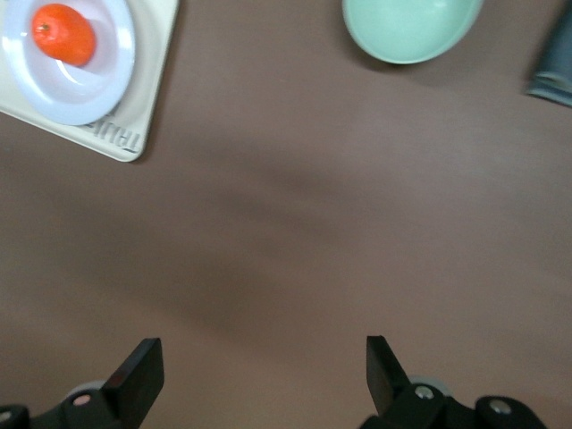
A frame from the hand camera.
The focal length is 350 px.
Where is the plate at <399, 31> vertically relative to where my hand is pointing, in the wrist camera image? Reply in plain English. The plate at <399, 31> is 24.7 cm up.
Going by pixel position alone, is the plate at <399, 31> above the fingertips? Yes.
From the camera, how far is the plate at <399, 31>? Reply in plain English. It's roughly 40.3 cm from the lens.
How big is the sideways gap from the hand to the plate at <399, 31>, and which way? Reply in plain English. 14.5 cm right, more or less.
